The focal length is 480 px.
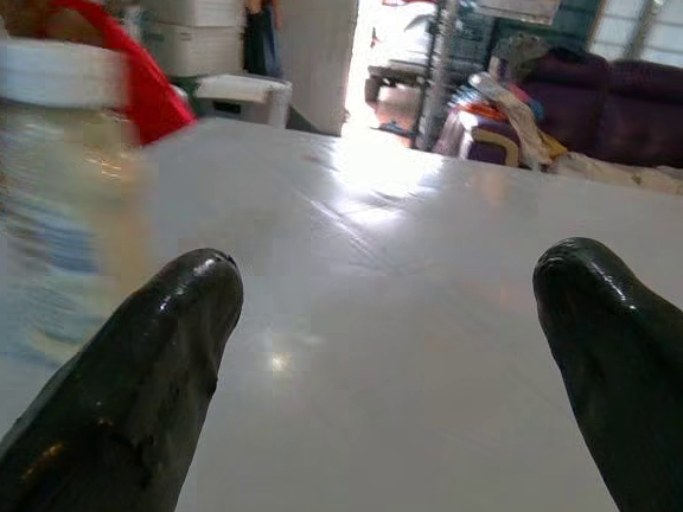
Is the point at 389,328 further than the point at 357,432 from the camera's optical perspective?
Yes

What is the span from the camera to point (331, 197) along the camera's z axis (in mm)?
477

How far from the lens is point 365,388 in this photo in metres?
0.238

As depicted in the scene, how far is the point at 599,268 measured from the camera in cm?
8.5

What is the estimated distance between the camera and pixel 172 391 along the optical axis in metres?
0.070

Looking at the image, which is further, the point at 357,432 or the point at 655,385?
the point at 357,432

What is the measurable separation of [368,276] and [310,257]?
46 millimetres

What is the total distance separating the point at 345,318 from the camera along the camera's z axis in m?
0.290

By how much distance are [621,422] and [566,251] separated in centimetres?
3.3

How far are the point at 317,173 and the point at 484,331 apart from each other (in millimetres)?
300

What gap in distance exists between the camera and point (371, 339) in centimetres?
27.5

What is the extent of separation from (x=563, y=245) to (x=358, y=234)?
31.4 cm

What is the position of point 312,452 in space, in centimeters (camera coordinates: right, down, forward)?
(-1.2, 8.1, 19.8)

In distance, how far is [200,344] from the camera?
0.082 m

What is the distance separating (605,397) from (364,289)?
0.249 m

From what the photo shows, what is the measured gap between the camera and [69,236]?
0.603ft

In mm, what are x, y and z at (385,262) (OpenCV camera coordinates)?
(34, 5, 366)

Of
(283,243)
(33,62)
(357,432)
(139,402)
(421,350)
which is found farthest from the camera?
(283,243)

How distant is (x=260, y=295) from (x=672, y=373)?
0.254 m

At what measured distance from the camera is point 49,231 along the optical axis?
0.596 feet

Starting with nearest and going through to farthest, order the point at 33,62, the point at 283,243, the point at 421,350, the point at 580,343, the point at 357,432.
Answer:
the point at 580,343 → the point at 33,62 → the point at 357,432 → the point at 421,350 → the point at 283,243

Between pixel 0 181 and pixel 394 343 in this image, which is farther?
pixel 394 343

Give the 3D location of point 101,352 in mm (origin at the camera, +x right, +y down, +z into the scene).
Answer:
(-32, 13, 65)
